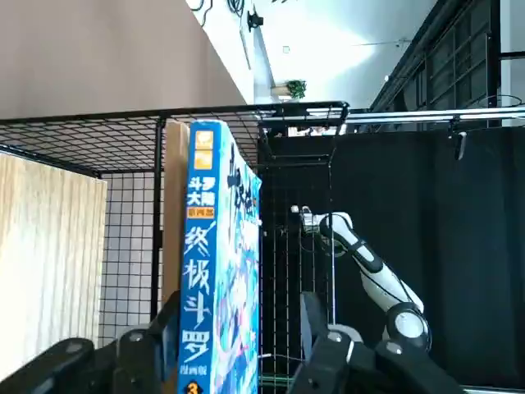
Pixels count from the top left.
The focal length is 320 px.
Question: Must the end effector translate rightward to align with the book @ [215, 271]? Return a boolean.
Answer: false

